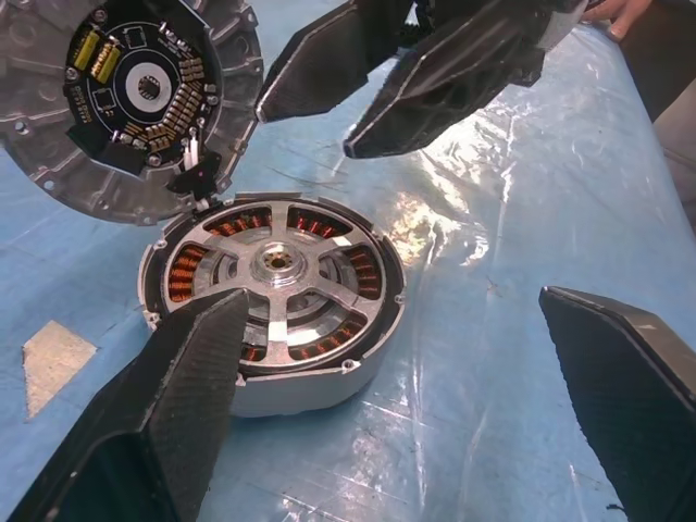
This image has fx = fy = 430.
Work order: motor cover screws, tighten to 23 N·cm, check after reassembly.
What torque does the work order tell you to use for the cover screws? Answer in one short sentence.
The work order says to tighten the cover screws to 23 N·cm.
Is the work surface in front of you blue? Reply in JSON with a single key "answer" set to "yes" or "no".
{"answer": "yes"}
Tell me whether the point at (x=131, y=169) is closer to the camera than the point at (x=63, y=40).
Nope
Depth to the point at (x=326, y=429), please.
15.1 centimetres
What is the distance between the camera and the round silver-grey motor housing at pixel (x=314, y=384)?
13.2 centimetres
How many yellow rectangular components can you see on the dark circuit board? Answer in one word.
Two
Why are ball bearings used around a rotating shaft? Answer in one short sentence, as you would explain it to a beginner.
Ball bearings support the shaft and reduce friction so it can turn smoothly.
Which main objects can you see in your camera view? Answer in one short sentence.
I can see an opened motor with copper windings, its round grey cover, and black gripper fingers.
